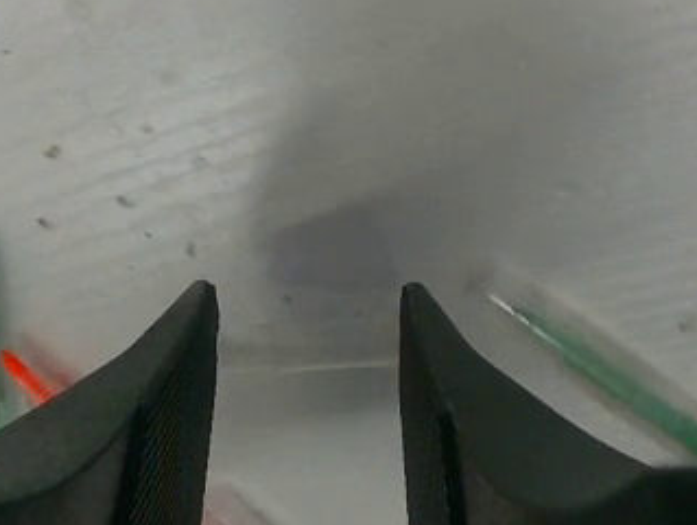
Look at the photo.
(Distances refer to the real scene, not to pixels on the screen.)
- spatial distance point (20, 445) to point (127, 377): 0.8 inches
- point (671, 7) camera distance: 5.2 inches
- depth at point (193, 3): 5.6 inches
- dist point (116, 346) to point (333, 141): 2.6 inches
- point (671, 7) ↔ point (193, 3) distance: 3.1 inches
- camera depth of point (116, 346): 7.0 inches
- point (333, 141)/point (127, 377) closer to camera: Point (127, 377)
